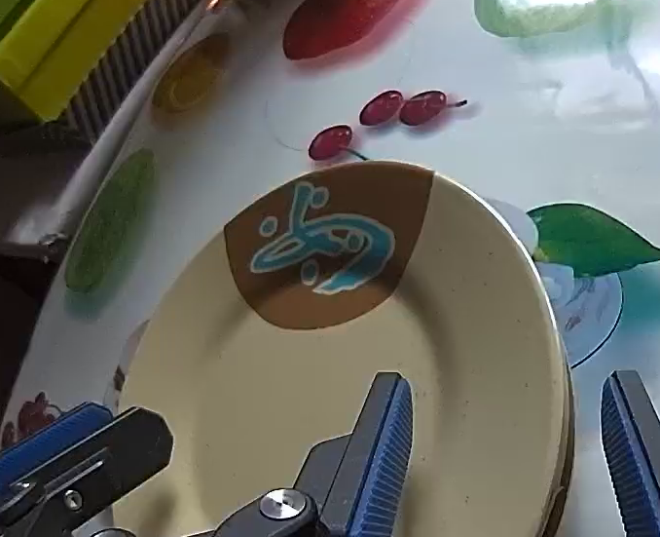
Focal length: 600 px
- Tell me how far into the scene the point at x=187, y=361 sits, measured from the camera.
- about 191 mm
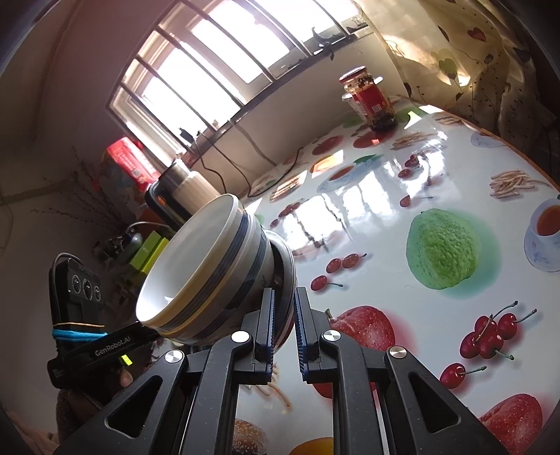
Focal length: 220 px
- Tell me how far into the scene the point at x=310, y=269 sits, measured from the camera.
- about 252 mm
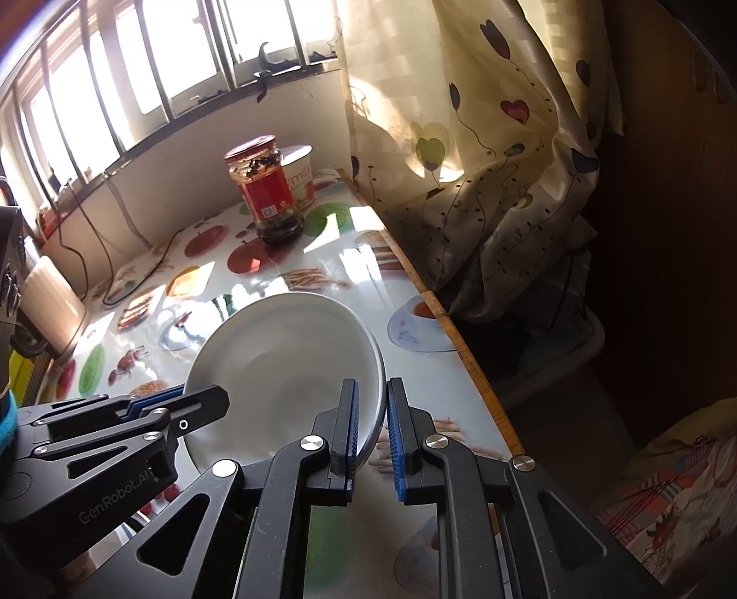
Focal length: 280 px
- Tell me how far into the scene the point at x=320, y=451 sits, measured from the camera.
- about 73 mm
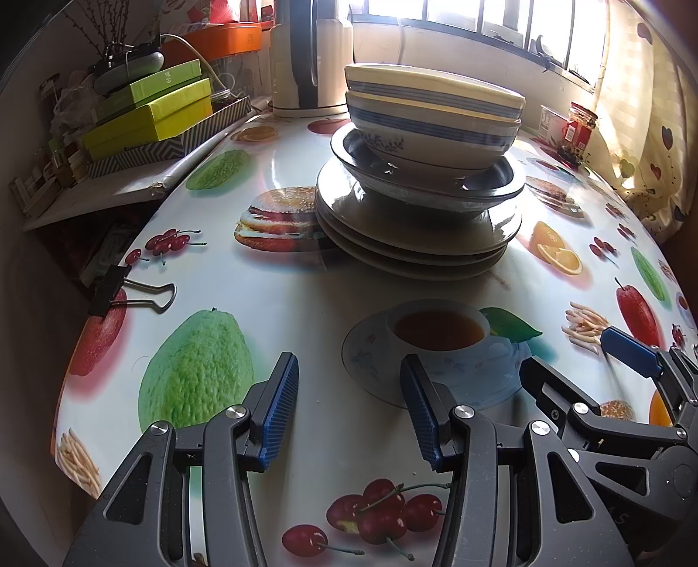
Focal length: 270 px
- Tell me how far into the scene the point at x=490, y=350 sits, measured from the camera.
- about 131 mm
